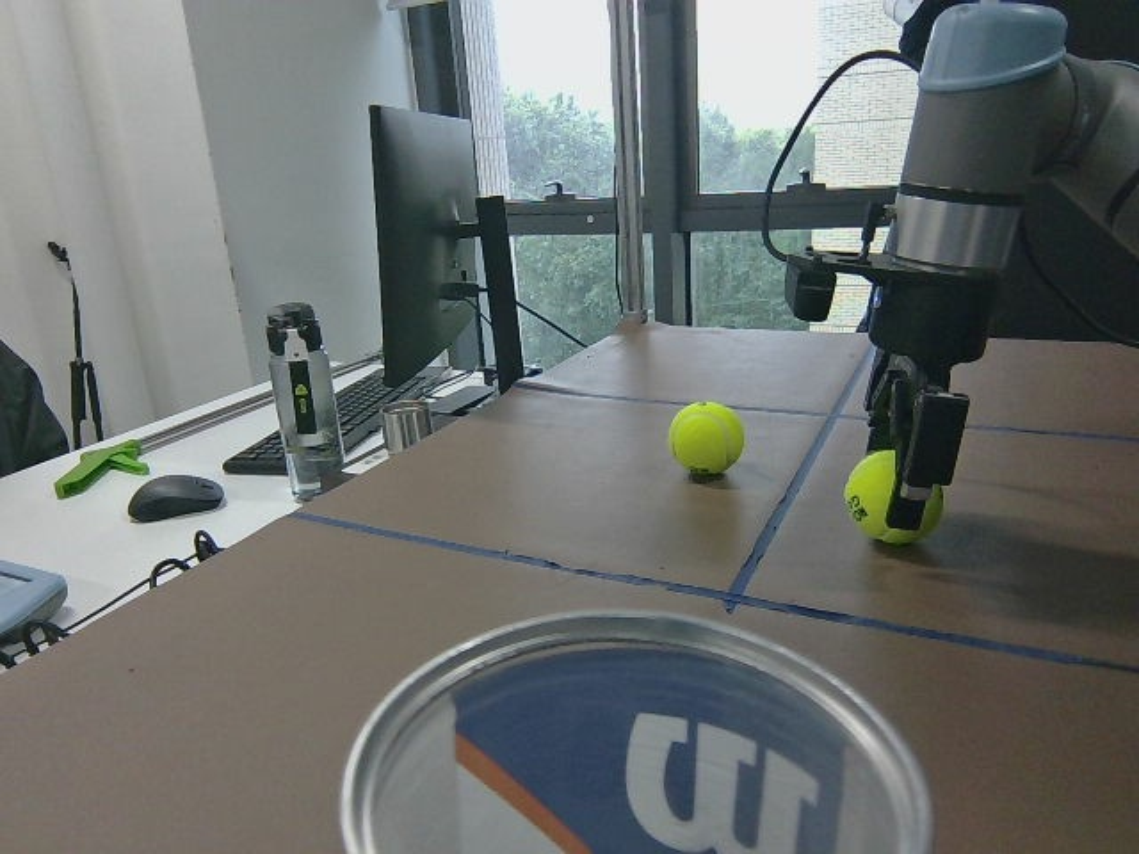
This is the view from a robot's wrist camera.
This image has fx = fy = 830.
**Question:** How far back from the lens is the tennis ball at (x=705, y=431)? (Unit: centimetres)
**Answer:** 72.9

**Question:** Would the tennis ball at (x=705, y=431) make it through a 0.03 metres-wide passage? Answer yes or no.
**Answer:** no

